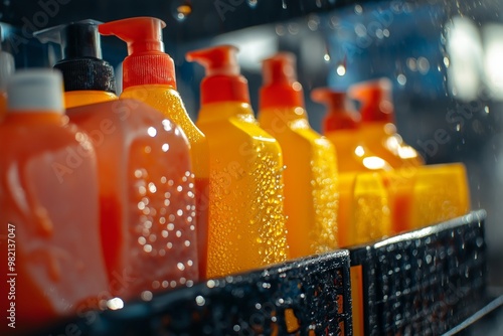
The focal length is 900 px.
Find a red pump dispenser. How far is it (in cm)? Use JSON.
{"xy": [143, 51], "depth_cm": 59.3}
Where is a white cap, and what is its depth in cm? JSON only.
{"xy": [35, 91], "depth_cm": 47.6}
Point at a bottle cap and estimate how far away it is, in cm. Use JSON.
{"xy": [80, 56], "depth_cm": 57.9}
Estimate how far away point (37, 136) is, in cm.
47.1
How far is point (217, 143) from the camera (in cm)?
62.4
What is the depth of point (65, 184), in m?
0.477
